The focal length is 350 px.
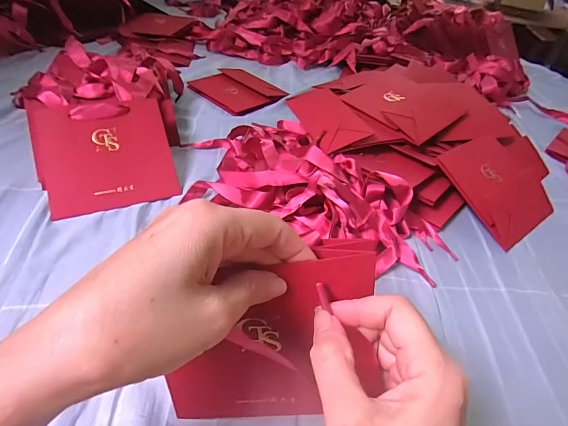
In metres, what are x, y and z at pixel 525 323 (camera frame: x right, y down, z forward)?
(0.239, 0.110, 0.345)

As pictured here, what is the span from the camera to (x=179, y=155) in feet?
1.589

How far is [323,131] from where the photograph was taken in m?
0.454

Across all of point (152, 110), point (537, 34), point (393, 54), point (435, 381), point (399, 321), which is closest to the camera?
point (435, 381)

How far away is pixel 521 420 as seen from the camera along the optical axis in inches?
11.10

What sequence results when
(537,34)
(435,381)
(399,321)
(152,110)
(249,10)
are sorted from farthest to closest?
(537,34)
(249,10)
(152,110)
(399,321)
(435,381)

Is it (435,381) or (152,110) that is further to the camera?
(152,110)

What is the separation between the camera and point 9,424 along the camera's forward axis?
0.112 meters

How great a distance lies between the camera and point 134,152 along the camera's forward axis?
16.83 inches

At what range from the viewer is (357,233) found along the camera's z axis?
14.95 inches

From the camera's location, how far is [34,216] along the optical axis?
38.0 cm

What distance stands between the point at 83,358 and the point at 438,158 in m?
0.435

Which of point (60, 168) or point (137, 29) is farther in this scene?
point (137, 29)

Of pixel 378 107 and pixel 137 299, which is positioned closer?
pixel 137 299

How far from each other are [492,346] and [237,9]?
0.911 m

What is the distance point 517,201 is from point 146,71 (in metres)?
0.533

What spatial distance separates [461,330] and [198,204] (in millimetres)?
299

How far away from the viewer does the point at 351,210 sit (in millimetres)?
388

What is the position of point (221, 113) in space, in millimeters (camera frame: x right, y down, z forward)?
(-106, -167, 584)

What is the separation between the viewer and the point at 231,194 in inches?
15.98

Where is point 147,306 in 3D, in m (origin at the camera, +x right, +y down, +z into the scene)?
(-0.048, 0.033, 0.122)

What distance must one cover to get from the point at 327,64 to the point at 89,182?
0.551m

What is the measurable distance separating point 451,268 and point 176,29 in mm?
743
